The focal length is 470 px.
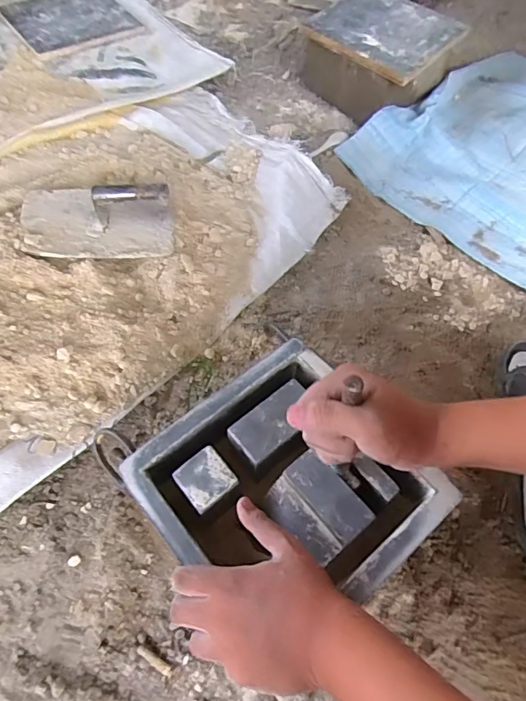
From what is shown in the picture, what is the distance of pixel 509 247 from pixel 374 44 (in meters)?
0.45

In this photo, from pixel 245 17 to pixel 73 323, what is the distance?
0.93 metres

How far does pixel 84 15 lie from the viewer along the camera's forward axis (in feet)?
3.43

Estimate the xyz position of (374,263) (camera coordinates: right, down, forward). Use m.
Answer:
(0.184, -0.144, 0.777)

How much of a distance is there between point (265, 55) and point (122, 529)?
1035 mm

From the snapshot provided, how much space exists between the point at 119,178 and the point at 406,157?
1.698 feet

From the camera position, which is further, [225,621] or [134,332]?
[134,332]

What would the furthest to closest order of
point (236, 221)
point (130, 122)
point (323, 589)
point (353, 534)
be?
point (130, 122) → point (236, 221) → point (353, 534) → point (323, 589)

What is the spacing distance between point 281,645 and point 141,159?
73.0 cm

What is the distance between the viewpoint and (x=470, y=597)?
51.5cm

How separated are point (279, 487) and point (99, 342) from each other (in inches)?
12.44

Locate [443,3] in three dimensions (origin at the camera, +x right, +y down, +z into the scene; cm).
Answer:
(45.9, -88.3, 119.9)

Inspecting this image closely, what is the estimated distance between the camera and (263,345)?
0.67m

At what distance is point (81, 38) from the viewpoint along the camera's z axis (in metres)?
1.01

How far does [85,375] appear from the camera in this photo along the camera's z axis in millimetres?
619

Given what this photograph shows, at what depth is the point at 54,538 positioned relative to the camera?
1.773 feet

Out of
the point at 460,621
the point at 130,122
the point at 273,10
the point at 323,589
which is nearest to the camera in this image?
the point at 323,589

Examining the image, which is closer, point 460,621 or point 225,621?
point 225,621

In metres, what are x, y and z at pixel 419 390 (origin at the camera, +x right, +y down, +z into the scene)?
(0.217, 0.056, 0.650)

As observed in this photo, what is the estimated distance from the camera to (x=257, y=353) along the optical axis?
664mm

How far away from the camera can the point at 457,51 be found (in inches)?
42.81

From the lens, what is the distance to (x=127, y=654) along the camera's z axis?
48.8 centimetres

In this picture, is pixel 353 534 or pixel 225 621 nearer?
pixel 225 621
